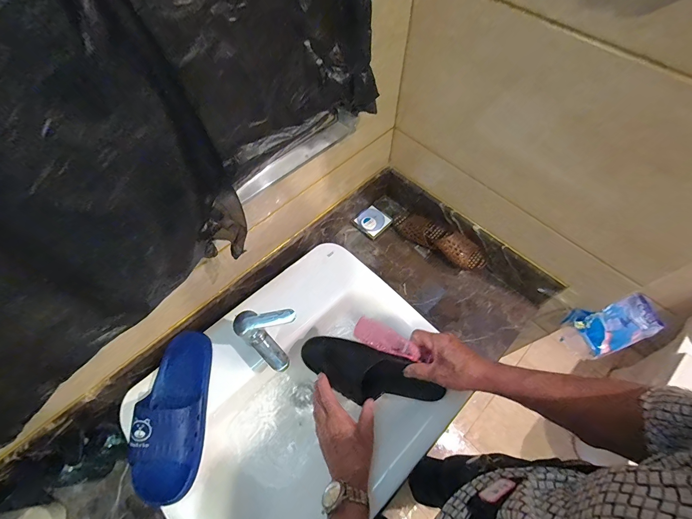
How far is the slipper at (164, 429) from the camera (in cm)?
54.1
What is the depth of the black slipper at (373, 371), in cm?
60.3
